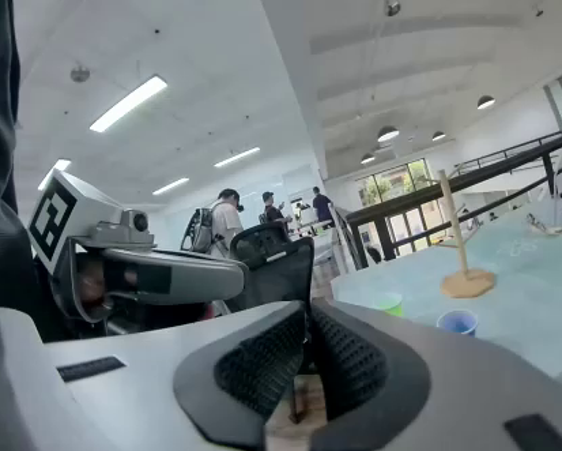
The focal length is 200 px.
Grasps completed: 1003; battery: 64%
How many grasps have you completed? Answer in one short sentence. I have completed 1003 grasps.
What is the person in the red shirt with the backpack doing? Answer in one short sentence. The person with the backpack is wearing a white shirt, not a red one, and is standing in the background.
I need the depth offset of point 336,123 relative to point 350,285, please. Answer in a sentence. The depth of point 336,123 exceeds that of point 350,285 by 3.95m.
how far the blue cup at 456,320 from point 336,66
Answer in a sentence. In the real scene, the blue cup at 456,320 and point 336,66 are separated by 4.25m, point to point.
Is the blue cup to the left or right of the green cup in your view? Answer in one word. Right
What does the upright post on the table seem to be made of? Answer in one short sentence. The post seems to be made of wood.
